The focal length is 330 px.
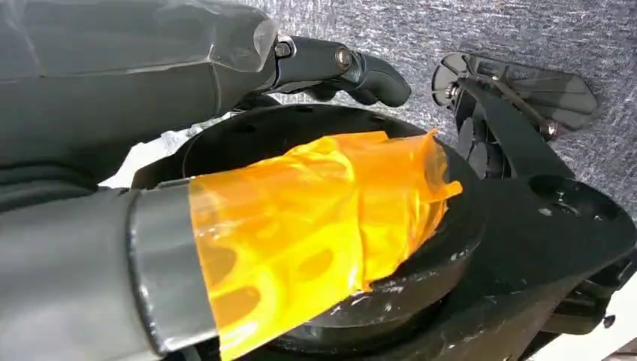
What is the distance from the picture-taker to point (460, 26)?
42.4 cm

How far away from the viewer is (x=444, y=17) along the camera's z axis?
1.412 feet

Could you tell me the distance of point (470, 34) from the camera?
421 millimetres

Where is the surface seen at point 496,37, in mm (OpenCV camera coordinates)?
(225, -182, 408)

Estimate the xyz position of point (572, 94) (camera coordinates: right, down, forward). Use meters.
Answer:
(0.297, -0.103, 0.377)

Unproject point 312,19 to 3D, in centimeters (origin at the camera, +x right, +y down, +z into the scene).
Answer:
(-0.9, -27.0, 53.7)

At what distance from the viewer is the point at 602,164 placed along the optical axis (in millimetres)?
397

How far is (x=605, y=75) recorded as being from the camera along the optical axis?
14.29 inches

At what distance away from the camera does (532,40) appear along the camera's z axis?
0.387 meters

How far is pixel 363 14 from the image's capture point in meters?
0.488

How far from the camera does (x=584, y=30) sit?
359 mm

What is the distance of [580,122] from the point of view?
38.6cm

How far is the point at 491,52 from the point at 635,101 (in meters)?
0.160
